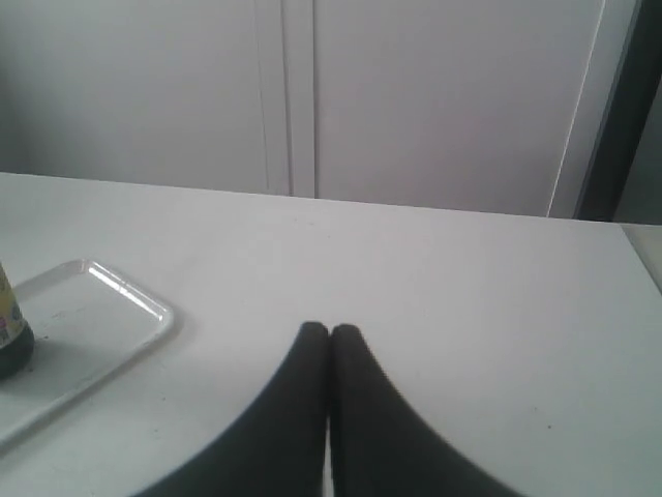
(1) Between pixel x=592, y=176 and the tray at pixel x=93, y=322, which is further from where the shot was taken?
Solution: pixel x=592, y=176
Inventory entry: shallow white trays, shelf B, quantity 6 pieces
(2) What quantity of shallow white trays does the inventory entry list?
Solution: The entry lists 6 pieces.
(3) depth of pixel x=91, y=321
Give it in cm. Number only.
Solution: 53.5
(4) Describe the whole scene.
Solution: A mostly empty white table stands in front of plain grey panels. A shallow pale tray lies on the left, with part of a rounded object with a dark base at the left edge of the view. The dark, pointed gripper reaches in from the bottom of the photo.
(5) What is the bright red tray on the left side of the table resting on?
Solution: The tray on the left is white or pale grey, not bright red, and it rests on the table.
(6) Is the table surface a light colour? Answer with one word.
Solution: Yes
